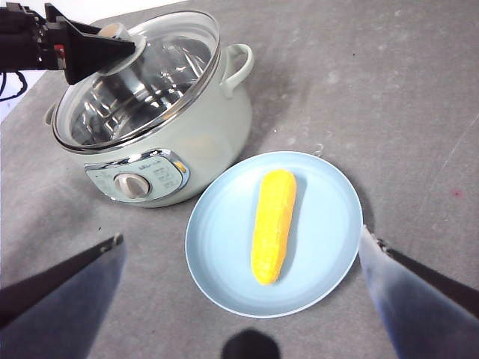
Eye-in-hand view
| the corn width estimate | 39 millimeters |
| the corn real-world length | 129 millimeters |
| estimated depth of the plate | 384 millimeters |
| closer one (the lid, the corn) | the corn |
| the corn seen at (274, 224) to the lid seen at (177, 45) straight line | 310 millimeters |
